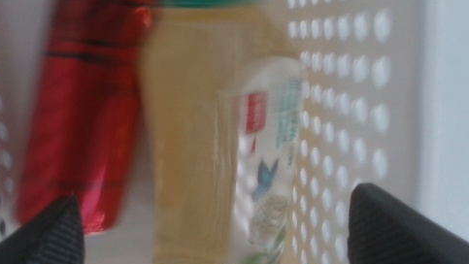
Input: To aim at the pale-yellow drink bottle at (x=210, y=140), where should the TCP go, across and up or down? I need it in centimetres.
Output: 0.2 centimeters to the left, 0.2 centimeters up
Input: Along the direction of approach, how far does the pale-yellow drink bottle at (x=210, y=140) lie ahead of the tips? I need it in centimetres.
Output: around 5.1 centimeters
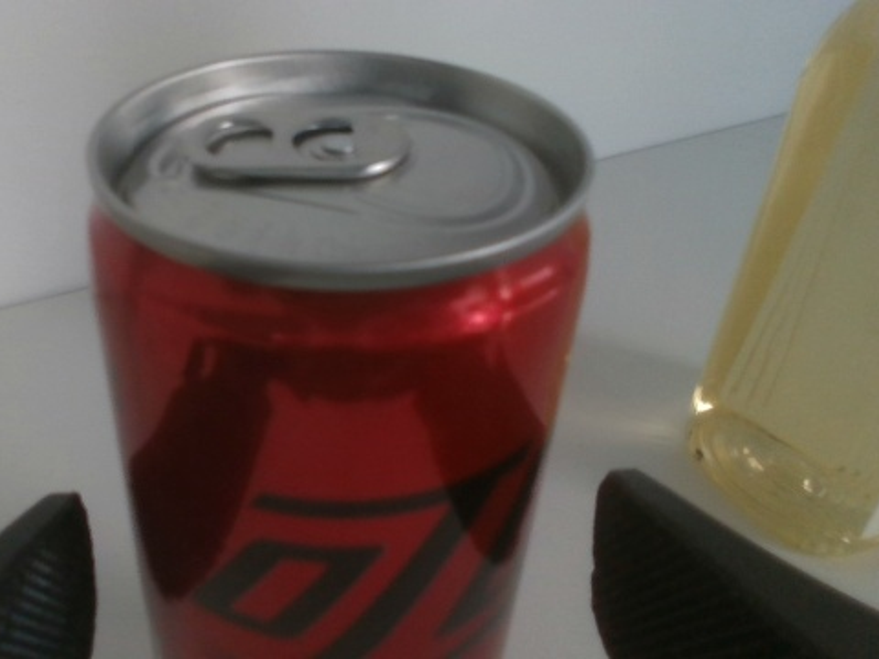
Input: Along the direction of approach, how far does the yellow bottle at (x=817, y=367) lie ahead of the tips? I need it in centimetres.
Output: around 9.3 centimeters
